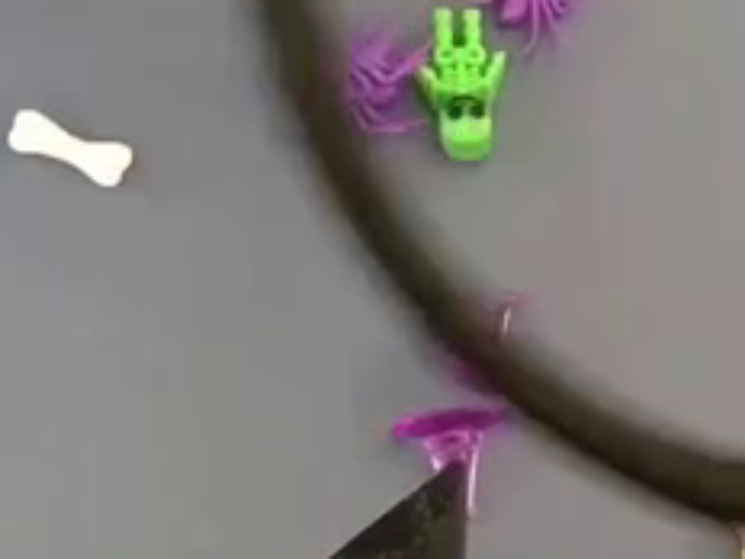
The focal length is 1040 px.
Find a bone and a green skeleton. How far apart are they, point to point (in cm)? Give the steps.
Bone: pixel (36, 139), depth ≈ 21.5 cm
Green skeleton: pixel (464, 72), depth ≈ 22.6 cm
Gap in the image plane ≈ 9.0 cm
Depth gap = 22.6 - 21.5 = 1.1 cm
Total distance = √(gap in the image plane² + depth gap²) = √(9.0² + 1.1²) = 9.1 cm
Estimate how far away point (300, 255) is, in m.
0.215
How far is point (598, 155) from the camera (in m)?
0.233
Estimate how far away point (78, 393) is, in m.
0.199
